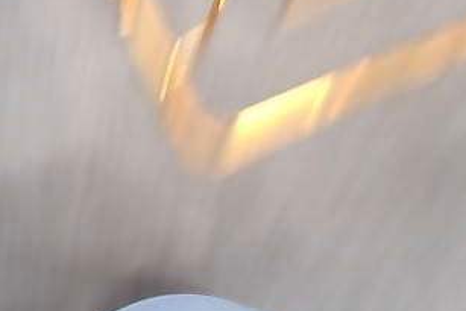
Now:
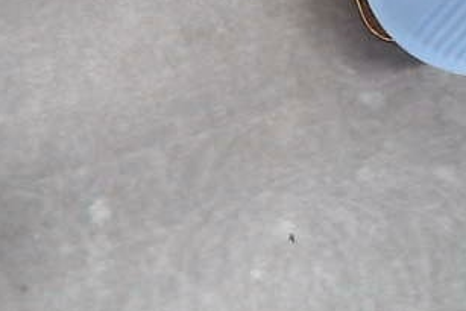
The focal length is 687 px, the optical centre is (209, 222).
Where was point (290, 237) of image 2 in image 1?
out of view
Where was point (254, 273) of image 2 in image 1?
out of view
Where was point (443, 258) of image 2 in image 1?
out of view
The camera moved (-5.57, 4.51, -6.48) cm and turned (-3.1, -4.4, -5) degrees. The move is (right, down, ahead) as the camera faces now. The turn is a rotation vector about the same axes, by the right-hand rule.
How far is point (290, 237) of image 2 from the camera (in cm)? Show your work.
Match in image 1: out of view, so can't triangulate
Depth by eye ≈ 28.9 cm
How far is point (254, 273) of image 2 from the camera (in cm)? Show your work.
Match in image 1: out of view, so can't triangulate
Depth by eye ≈ 28.5 cm
